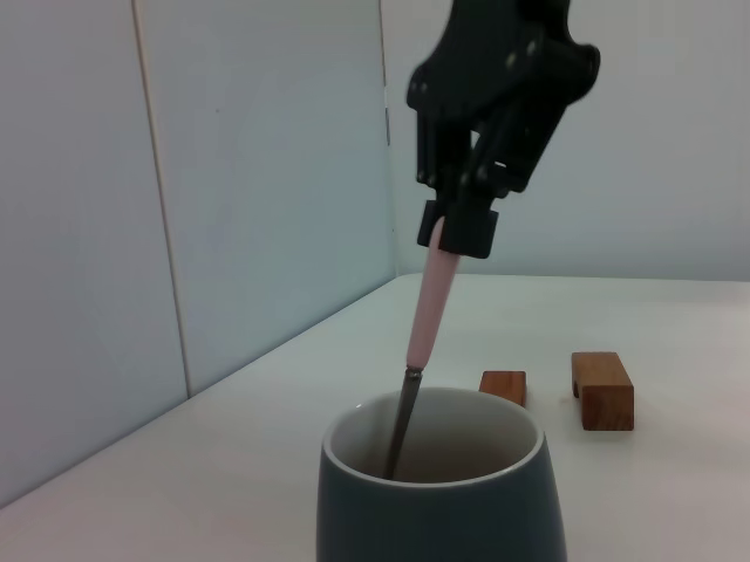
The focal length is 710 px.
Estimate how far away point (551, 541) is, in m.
0.239
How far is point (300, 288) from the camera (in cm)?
69.4
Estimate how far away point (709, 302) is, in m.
0.669
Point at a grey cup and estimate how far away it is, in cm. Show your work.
Position in the image: (472, 492)
Endpoints: (320, 474), (552, 474)
Apparent size = 552 - 320 = 232 px
True size ≈ 7.9 cm
Distance from the camera = focal length * true size / apparent size = 710 * 7.9 / 232 = 24.2 cm
